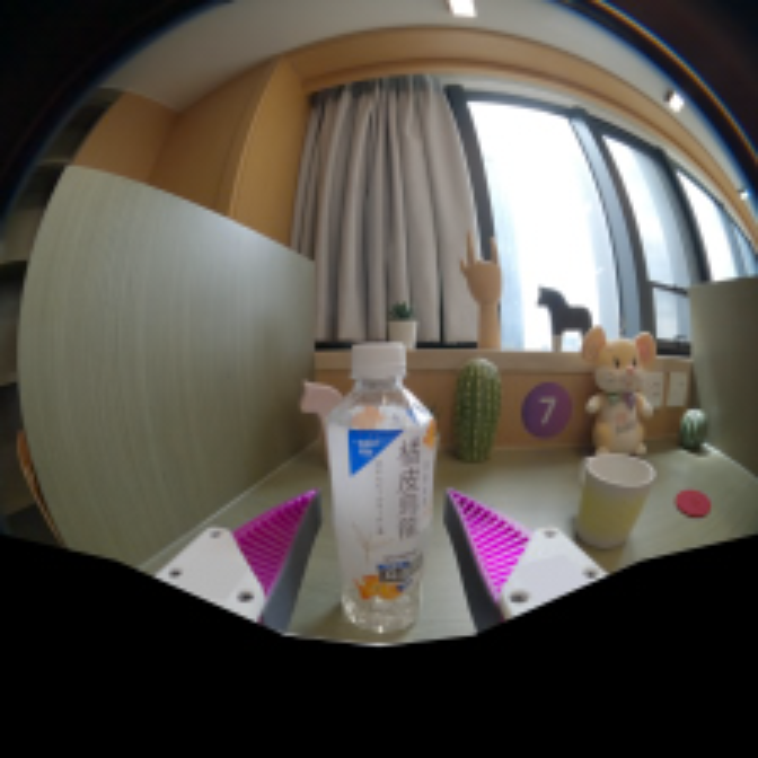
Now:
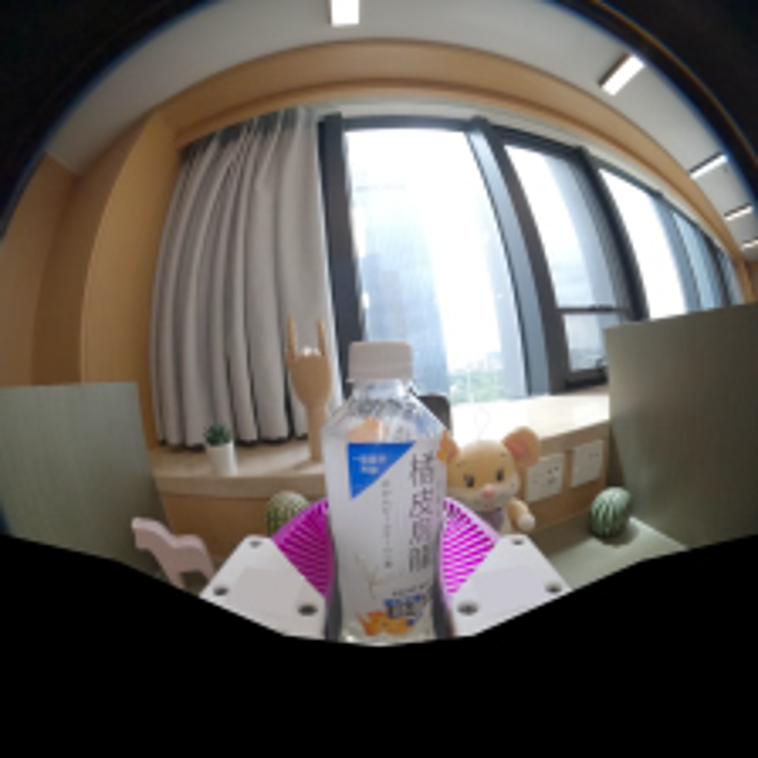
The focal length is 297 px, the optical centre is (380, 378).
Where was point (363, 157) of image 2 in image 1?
[487, 125]
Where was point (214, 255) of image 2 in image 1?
[371, 181]
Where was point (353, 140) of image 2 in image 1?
[476, 110]
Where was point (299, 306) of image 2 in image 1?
[453, 233]
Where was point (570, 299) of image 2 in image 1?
[657, 276]
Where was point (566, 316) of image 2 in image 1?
[655, 289]
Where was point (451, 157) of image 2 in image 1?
[560, 137]
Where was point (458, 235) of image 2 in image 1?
[571, 203]
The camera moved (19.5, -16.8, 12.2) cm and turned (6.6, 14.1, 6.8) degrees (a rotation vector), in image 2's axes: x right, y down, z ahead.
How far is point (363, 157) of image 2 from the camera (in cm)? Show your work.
Same point in image 1: (487, 125)
Lens distortion: too large to triangulate
Estimated depth ≈ 106.7 cm
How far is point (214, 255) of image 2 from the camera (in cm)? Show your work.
Same point in image 1: (371, 181)
Lens distortion: too large to triangulate
Estimated depth ≈ 75.7 cm
